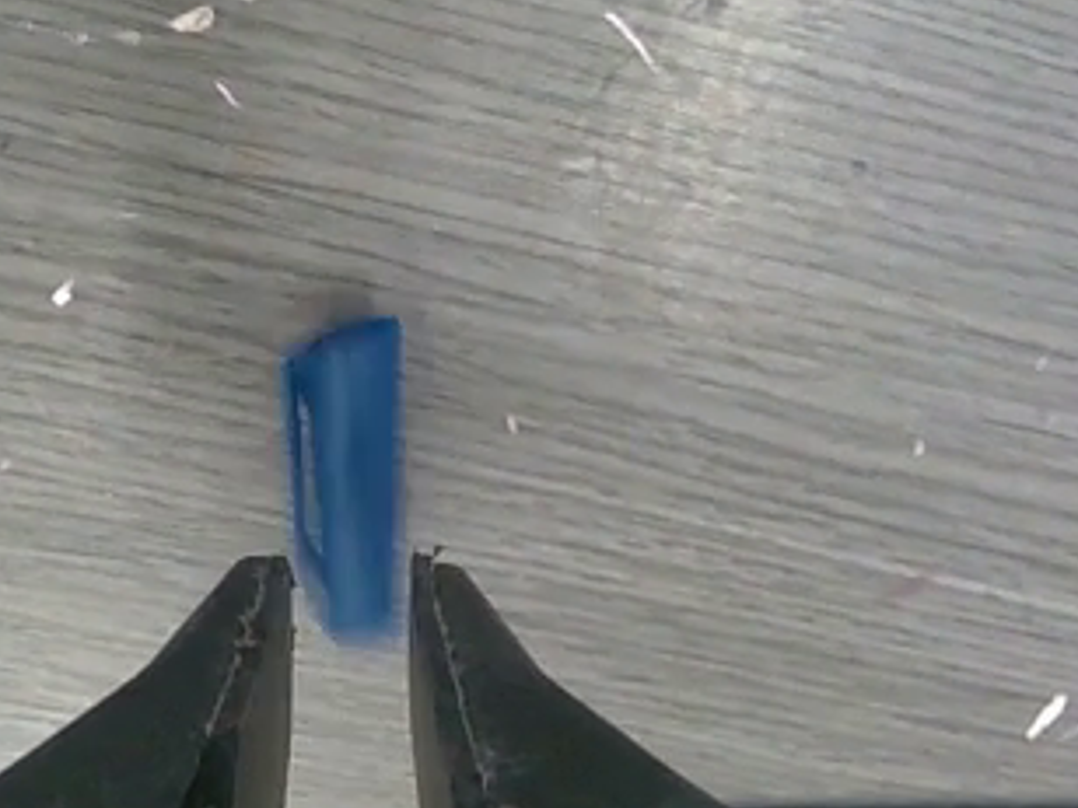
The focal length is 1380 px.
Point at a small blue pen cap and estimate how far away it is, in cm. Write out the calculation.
Pixel: (344, 379)
Endpoints: (292, 479), (400, 479)
Size in the image = 400 - 292 = 108 px
True size ≈ 1.4 cm
Depth = focal length * true size / size in the image = 1380 * 1.4 / 108 = 17.9 cm
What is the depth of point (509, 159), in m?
0.168
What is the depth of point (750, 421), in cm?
18.5
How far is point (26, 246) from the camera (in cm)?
17.1
